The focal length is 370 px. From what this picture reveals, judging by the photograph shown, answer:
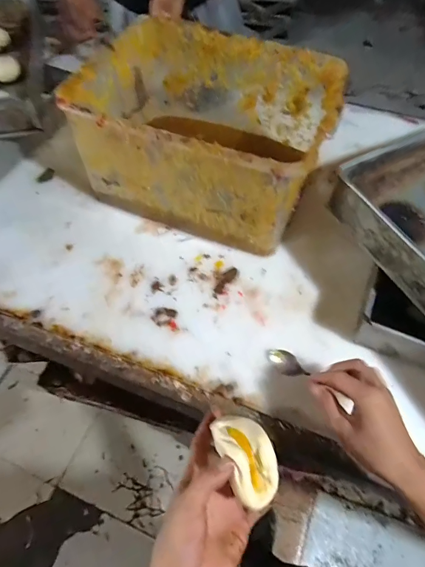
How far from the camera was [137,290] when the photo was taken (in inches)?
22.08

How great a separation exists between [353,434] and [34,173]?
66.1 cm

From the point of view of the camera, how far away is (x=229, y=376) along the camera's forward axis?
1.615ft

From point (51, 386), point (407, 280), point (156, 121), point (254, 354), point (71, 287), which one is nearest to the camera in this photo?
point (407, 280)

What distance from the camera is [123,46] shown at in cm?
60.6

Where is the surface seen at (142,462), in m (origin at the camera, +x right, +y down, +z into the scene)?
(-0.232, 0.597, 1.242)

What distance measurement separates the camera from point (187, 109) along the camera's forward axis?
2.468 ft

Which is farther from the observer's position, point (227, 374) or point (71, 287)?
point (71, 287)

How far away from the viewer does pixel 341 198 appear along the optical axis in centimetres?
51.2

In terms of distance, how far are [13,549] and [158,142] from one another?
127.9 cm

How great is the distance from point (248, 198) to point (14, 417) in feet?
3.77

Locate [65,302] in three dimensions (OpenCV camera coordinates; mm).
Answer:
(-217, 27, 550)

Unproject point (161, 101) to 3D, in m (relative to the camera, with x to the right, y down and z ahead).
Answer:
(-0.101, -0.360, 0.736)

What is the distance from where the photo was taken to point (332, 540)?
113.4 centimetres

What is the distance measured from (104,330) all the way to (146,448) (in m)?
0.88

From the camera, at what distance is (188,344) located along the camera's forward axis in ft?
1.70

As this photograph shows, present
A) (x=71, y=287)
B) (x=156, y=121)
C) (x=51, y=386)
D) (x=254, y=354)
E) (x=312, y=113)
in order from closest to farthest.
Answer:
(x=254, y=354)
(x=71, y=287)
(x=312, y=113)
(x=156, y=121)
(x=51, y=386)

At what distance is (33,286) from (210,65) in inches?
18.98

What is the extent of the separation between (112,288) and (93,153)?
0.20 meters

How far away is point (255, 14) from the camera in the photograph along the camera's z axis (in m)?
2.39

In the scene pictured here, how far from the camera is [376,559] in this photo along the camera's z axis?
1103 mm

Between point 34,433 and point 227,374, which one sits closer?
point 227,374

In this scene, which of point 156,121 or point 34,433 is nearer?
point 156,121
